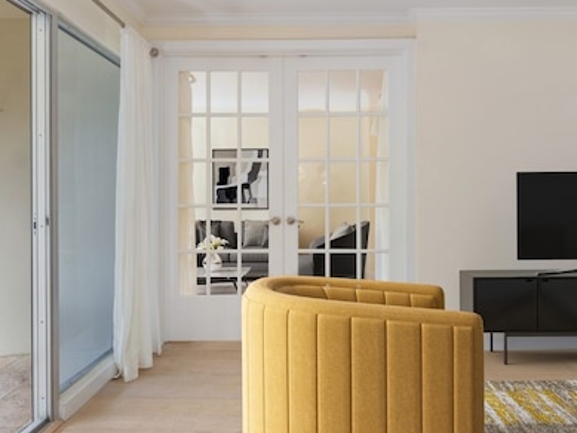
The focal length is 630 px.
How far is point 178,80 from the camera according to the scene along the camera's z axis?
194 inches

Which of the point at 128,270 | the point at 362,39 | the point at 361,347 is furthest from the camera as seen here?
the point at 362,39

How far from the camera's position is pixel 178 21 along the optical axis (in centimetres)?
478

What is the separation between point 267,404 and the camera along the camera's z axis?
7.51 ft

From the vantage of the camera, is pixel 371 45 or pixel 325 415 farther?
pixel 371 45

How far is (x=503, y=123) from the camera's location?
4634 millimetres

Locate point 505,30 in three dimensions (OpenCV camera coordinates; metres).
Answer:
(1.61, -1.38, 4.61)

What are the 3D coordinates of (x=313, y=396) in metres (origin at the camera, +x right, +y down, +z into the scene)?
(0.09, 0.62, 2.20)

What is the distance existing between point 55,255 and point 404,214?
2.64 meters

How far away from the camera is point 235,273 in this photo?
500cm

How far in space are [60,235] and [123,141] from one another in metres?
0.80

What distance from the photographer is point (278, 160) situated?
16.2 feet

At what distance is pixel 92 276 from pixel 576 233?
3243 mm

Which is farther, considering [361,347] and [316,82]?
[316,82]

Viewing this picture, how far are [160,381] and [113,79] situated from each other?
6.65 feet

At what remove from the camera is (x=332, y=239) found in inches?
195

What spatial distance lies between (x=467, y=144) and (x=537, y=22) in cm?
104

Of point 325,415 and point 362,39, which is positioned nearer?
point 325,415

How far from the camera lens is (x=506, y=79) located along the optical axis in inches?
182

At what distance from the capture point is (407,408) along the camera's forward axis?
85.2 inches

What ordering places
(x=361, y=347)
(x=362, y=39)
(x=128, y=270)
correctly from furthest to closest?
1. (x=362, y=39)
2. (x=128, y=270)
3. (x=361, y=347)

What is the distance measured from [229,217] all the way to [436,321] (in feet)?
9.84

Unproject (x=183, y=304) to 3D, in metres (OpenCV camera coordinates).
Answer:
(-0.84, 0.70, 5.02)
